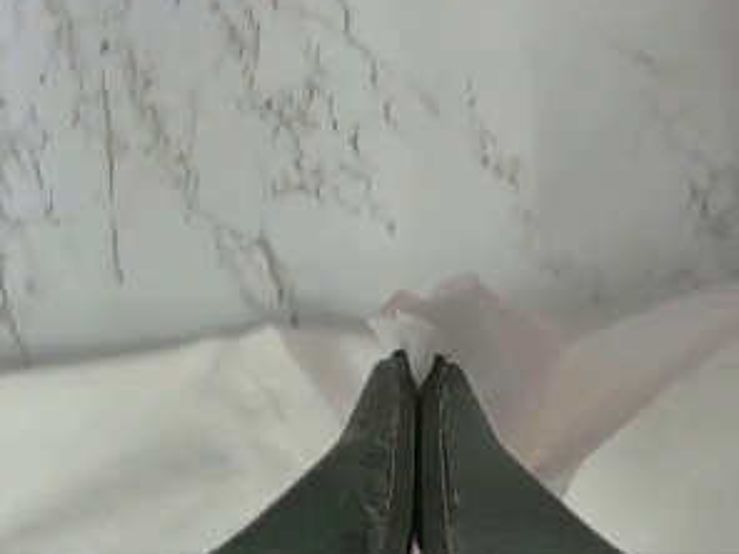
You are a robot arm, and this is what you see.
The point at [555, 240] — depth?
30.7 cm

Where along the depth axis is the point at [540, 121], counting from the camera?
30.8 cm

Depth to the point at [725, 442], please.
28.3 cm

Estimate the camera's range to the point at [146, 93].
39.2 cm

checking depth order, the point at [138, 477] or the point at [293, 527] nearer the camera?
the point at [293, 527]

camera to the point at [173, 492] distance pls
39.0 cm

